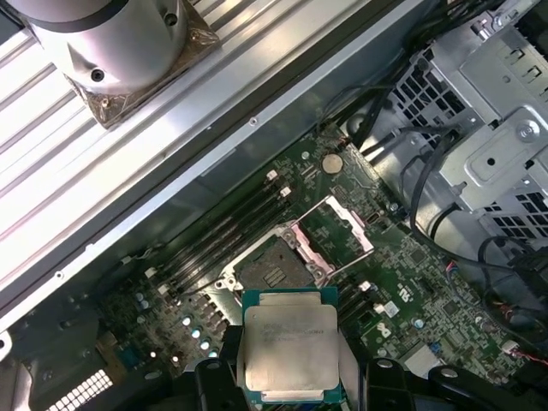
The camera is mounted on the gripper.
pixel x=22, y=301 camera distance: 18.6cm
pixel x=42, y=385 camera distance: 21.7cm
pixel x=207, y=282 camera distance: 33.0cm
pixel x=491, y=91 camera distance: 25.7cm
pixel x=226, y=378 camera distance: 10.3cm
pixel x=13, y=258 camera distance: 35.9cm
